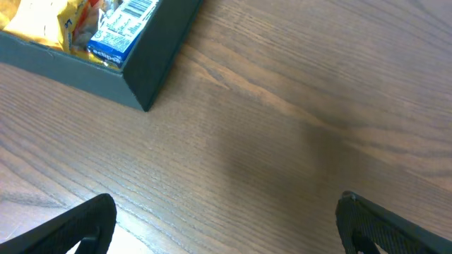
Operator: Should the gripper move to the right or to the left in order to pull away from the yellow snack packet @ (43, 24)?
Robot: right
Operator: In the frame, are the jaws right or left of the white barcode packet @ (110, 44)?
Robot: right
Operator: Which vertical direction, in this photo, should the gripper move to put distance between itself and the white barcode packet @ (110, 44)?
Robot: down
